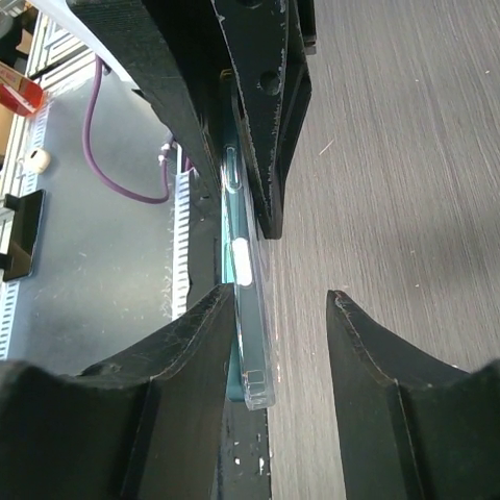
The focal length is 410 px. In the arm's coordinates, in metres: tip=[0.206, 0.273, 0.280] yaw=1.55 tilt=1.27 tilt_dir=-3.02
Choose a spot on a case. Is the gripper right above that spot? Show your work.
Case: pixel (248, 344)
Going straight down, the gripper lands at: (404, 362)
Offset right in the image ≈ -0.014 m
Offset up in the image ≈ -0.015 m (as if seen from straight overhead; perspective puts the point's pixel above the landing spot)
Image right, in the arm's axes = (cos(yaw), sin(yaw)) = (cos(1.55), sin(1.55)) = (0.021, 1.000)
Image up, in the arm's axes = (-sin(yaw), cos(yaw)) = (-1.000, 0.021)
Move = offset right · image right + offset up · image up = -0.014 · (0.021, 1.000) + (-0.015) · (-1.000, 0.021) = (0.015, -0.014) m
Target = tip + move = (0.206, 0.273) + (0.015, -0.014) = (0.221, 0.259) m
Length of the move = √(0.015² + (-0.014)²) = 0.021 m
Lined up (within 0.02 m)? 0.021 ≥ 0.02, so no
